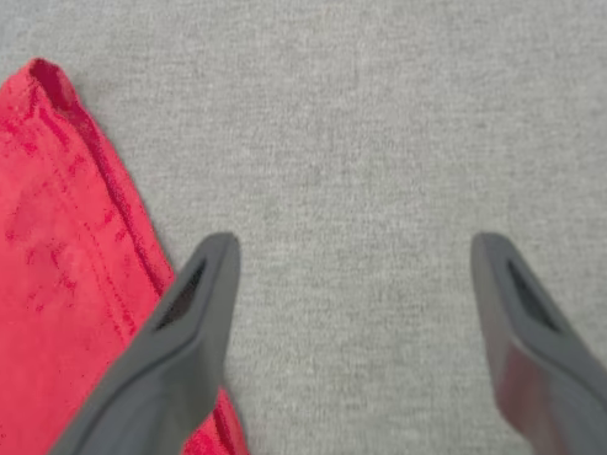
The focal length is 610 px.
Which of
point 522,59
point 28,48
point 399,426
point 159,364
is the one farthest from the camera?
point 28,48

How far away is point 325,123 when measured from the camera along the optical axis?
22.8 centimetres

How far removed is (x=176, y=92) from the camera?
0.249 m

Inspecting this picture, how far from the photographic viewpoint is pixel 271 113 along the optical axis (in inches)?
9.25

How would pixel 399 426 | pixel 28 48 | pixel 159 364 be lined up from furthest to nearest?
pixel 28 48, pixel 399 426, pixel 159 364

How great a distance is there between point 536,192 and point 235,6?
0.151 metres

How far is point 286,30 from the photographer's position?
0.252 metres

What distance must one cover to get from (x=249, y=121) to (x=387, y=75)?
0.185 ft

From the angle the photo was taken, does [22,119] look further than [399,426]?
Yes

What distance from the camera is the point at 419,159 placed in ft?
0.705

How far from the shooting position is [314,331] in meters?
0.200

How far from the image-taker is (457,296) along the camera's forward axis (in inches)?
7.65

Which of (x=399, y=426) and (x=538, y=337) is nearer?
(x=538, y=337)

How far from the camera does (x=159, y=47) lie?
263 millimetres

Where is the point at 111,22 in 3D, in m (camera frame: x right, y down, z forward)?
(-0.086, -0.093, 0.276)

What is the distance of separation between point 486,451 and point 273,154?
0.125 metres

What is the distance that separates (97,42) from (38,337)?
13.3 centimetres

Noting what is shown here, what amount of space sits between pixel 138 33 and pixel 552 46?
0.174 metres

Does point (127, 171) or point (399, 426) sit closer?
point (399, 426)

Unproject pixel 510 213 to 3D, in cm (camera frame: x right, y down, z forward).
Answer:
(7.0, -0.5, 20.1)

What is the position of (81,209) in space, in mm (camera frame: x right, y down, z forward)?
(-82, -7, 231)

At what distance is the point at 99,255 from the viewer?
0.729 ft

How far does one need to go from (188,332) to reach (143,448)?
18 millimetres
